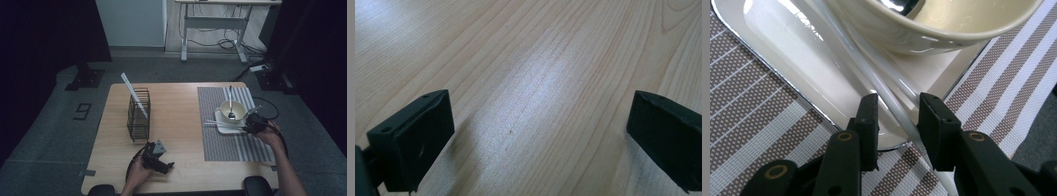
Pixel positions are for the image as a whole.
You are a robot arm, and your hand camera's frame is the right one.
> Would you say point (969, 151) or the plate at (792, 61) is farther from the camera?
The plate at (792, 61) is deeper.
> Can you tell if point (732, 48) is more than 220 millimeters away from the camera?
No
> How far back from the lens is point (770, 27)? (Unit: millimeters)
Somewhere near 118 millimeters.
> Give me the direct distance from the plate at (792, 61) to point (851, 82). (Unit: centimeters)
Close to 4.1 centimeters.
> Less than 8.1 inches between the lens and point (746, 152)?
Yes
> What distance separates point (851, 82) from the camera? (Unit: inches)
The camera is 4.9 inches from point (851, 82).
